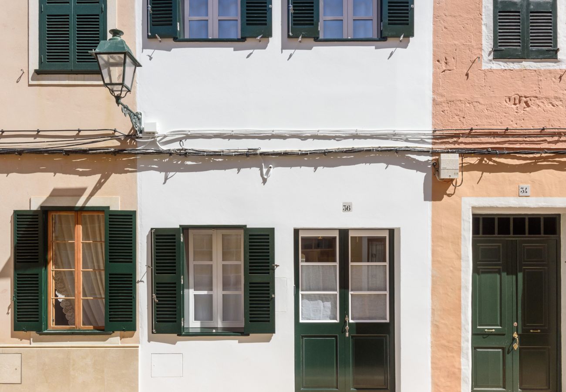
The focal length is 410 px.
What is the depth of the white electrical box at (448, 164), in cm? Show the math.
Opposite edges: (448, 153), (448, 179)
Real size ≈ 32.9 cm
Size in pixels = 179 − 153 = 26 px
Depth = focal length × real size ÷ size in pixels = 410 × 32.9 ÷ 26 = 518.8 cm
